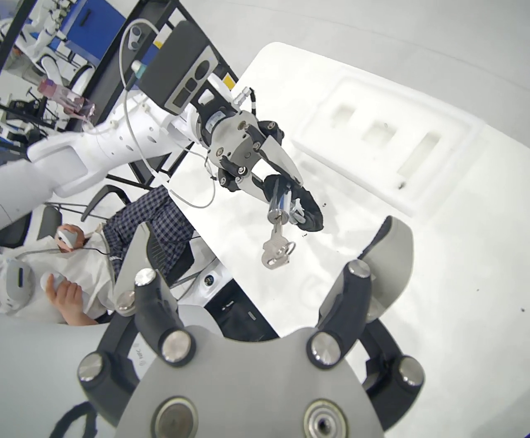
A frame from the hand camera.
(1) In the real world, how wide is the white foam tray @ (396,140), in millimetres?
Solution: Something like 215 millimetres.
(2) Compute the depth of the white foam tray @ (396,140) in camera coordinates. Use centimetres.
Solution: Roughly 37.3 centimetres.
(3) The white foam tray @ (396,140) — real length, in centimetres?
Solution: I make the white foam tray @ (396,140) about 30.5 centimetres.
